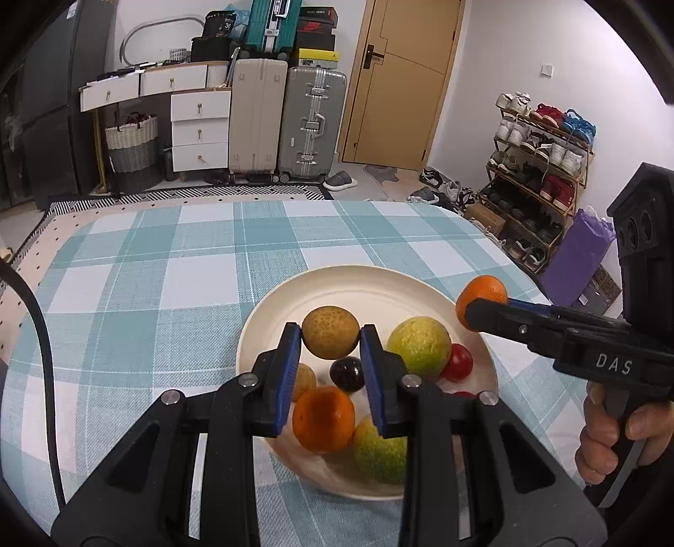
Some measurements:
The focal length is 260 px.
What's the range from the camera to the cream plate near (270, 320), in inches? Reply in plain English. The cream plate near (270, 320) has a depth from the camera of 7.5 inches.
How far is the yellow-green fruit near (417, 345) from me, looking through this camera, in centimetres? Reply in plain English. From the lens, the yellow-green fruit near (417, 345) is about 15.8 centimetres away.
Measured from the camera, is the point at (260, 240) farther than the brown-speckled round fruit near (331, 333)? yes
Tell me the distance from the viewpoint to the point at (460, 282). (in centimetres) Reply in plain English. The camera is separated from the point at (460, 282) by 30.0 centimetres.
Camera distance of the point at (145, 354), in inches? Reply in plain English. Relative to the camera, the point at (145, 354) sits at a depth of 6.2 inches.
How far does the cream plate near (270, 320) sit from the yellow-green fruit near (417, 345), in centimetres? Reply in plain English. The straight-line distance between the yellow-green fruit near (417, 345) and the cream plate near (270, 320) is 10.9 centimetres.
